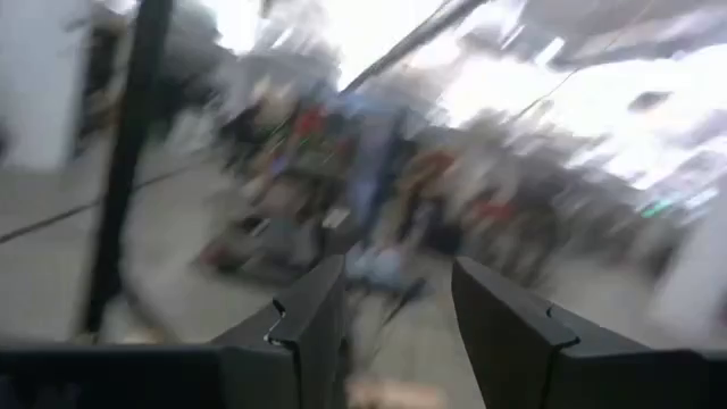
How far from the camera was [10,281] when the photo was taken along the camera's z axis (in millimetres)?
2103

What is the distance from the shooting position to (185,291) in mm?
2584

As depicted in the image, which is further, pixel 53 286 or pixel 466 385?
pixel 466 385

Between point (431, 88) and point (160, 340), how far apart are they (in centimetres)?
393.7

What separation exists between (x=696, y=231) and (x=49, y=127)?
6.624 m

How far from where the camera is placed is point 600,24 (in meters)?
3.454

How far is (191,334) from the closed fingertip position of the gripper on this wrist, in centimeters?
242.8

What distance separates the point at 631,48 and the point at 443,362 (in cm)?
344.3

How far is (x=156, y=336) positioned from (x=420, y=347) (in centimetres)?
262.3

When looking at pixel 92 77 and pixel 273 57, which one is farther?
pixel 273 57

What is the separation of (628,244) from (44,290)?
5406 mm

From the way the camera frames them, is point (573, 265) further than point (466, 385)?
Yes

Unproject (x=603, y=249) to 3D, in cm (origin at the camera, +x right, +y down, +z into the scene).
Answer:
(283.2, 51.2, 432.8)

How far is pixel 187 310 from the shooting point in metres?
2.380

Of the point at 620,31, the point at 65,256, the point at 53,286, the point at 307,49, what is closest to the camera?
the point at 53,286

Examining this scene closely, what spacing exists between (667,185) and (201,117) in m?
5.590

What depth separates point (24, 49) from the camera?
10.379ft

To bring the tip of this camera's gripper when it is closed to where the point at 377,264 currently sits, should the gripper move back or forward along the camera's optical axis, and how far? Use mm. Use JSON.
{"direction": "forward", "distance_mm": 1215}

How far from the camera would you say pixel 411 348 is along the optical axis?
2.911 metres

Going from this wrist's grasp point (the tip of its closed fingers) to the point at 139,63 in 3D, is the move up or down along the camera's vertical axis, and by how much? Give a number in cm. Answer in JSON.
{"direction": "up", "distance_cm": 23.0}

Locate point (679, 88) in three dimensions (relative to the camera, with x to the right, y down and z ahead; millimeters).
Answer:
(3180, -1191, 3678)

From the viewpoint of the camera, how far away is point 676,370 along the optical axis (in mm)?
39

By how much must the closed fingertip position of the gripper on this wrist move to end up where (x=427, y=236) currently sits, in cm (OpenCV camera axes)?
(75.0, 35.2, 433.8)

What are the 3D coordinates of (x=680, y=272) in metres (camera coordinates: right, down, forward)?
(3.425, 0.714, 3.946)

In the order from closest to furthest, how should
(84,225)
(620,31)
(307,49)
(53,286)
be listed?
(53,286)
(84,225)
(620,31)
(307,49)

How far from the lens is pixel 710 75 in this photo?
361.6 centimetres

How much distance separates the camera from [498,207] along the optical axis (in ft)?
14.188
